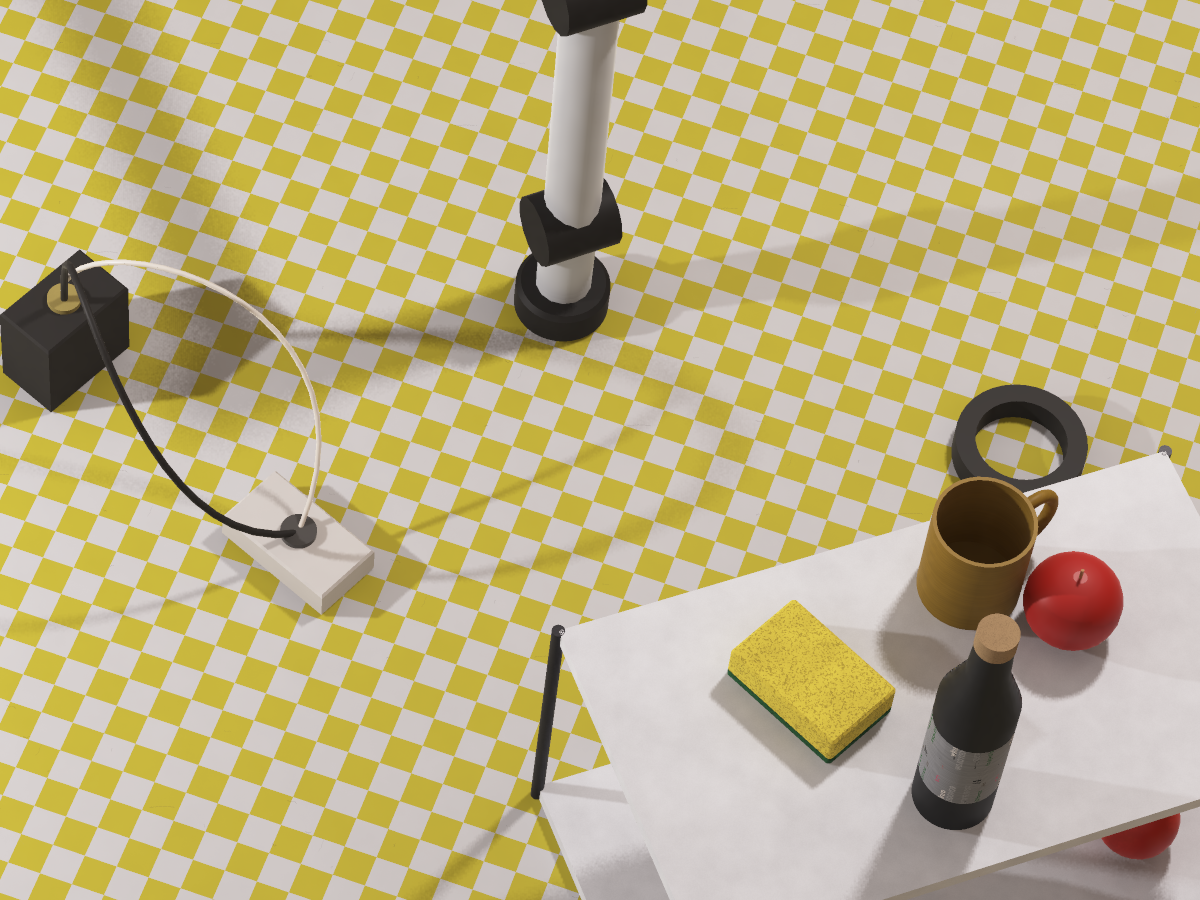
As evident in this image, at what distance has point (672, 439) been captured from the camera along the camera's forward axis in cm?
388.8

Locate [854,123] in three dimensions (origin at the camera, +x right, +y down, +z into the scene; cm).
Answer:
(21.8, -27.9, 407.4)

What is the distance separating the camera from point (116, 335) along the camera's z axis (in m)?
3.862

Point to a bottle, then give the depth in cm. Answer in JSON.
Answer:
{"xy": [970, 730], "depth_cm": 330.7}

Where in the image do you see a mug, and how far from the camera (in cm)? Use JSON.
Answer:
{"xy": [980, 549], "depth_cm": 355.1}

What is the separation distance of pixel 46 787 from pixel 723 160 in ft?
2.695

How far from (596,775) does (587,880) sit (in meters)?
0.092

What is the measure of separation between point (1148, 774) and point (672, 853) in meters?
0.357

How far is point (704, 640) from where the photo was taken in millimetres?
3495

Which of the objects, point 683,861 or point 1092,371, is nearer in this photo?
point 683,861

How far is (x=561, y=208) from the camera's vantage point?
3.802m

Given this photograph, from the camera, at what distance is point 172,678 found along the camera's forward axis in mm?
3734

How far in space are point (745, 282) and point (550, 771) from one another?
0.497 metres

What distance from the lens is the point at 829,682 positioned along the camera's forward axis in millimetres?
3447

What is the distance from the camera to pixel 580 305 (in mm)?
3910

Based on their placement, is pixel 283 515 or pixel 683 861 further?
pixel 283 515

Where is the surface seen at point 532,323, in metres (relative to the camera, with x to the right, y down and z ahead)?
(-0.056, -0.104, 3.919)

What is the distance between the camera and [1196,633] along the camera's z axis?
3530 mm

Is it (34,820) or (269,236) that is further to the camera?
(269,236)
